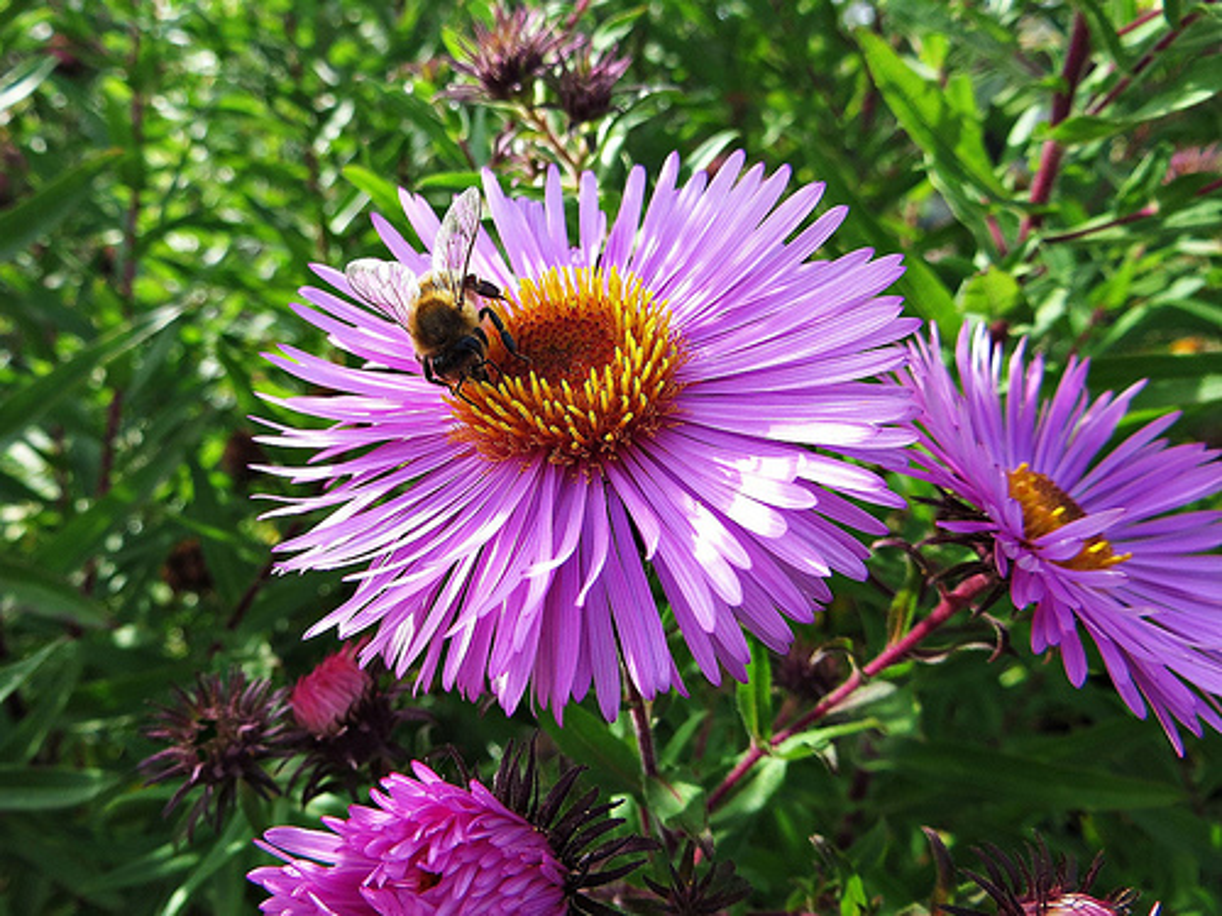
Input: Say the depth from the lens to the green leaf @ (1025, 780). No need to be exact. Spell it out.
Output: Four inches.
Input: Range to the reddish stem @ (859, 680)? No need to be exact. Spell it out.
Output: Four inches.
